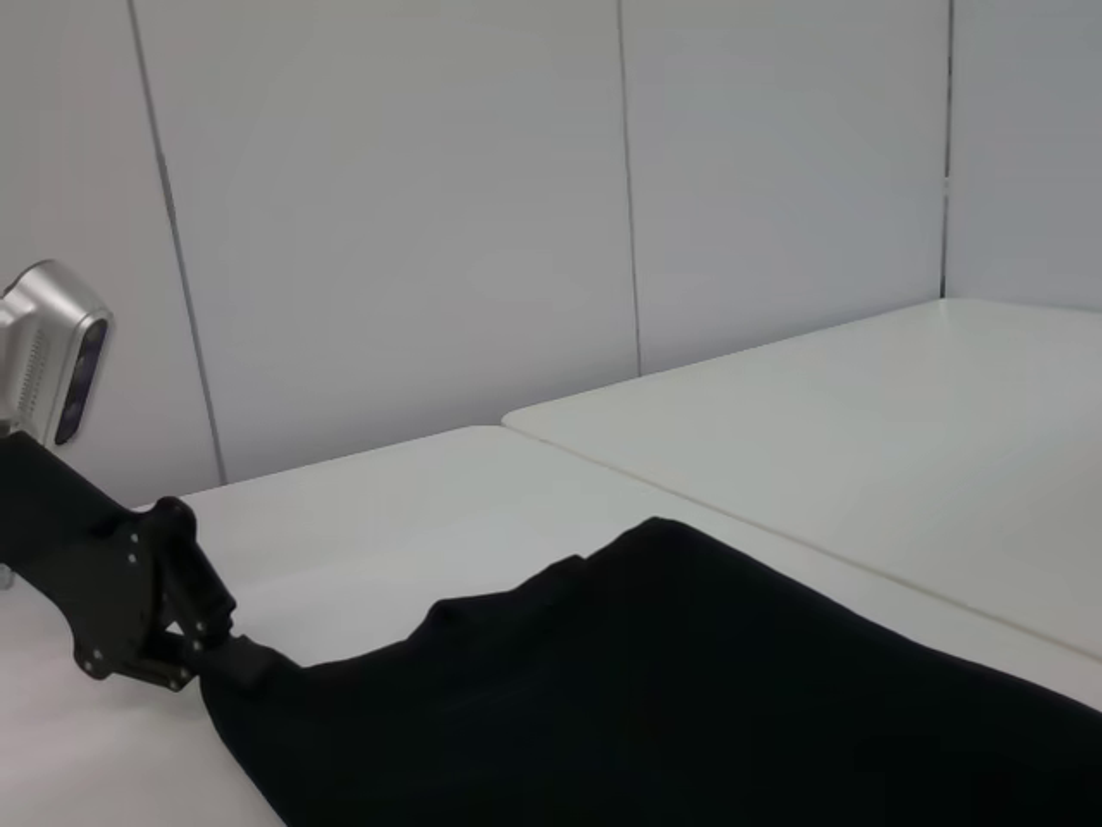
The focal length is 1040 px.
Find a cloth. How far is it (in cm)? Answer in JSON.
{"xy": [660, 681], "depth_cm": 44.3}
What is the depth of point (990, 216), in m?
1.13
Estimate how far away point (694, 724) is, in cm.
41.2
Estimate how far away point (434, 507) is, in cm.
68.3
